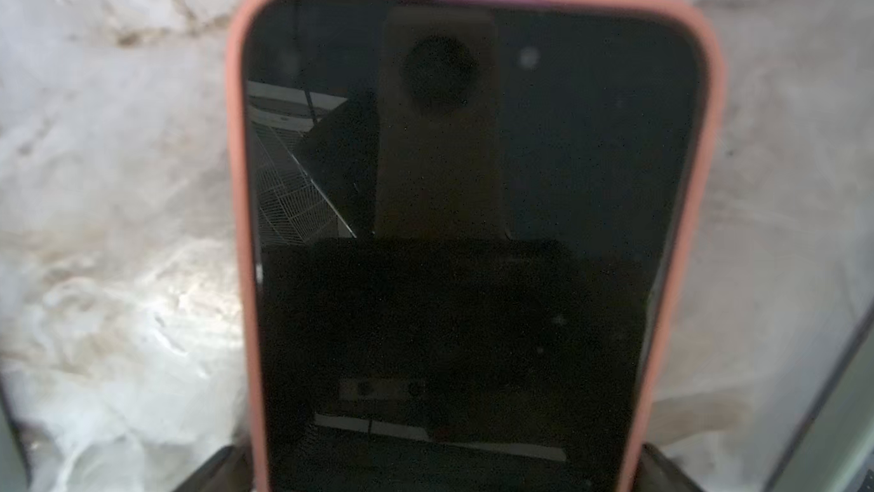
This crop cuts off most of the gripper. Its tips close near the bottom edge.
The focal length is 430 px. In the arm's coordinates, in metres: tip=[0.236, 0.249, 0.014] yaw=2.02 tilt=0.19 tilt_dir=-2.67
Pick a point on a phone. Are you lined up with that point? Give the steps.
Phone: pixel (472, 128)
Going straight down, the gripper lands at: (442, 466)
Offset right in the picture: about 0.003 m
Offset up in the picture: about 0.069 m
Picture right, in the arm's axes = (cos(yaw), sin(yaw)) = (cos(2.02), sin(2.02)) = (-0.434, 0.901)
Picture up, in the arm's axes = (-sin(yaw), cos(yaw)) = (-0.901, -0.434)
Move = offset right * picture right + offset up * picture up = 0.003 * (-0.434, 0.901) + 0.069 * (-0.901, -0.434) = (-0.063, -0.027) m
Goal = tip + move = (0.236, 0.249) + (-0.063, -0.027) = (0.173, 0.222) m
Distance to move = sqrt((-0.063)^2 + (-0.027)^2) = 0.069 m
Lined up (within 0.02 m)? 0.069 >= 0.02, so no
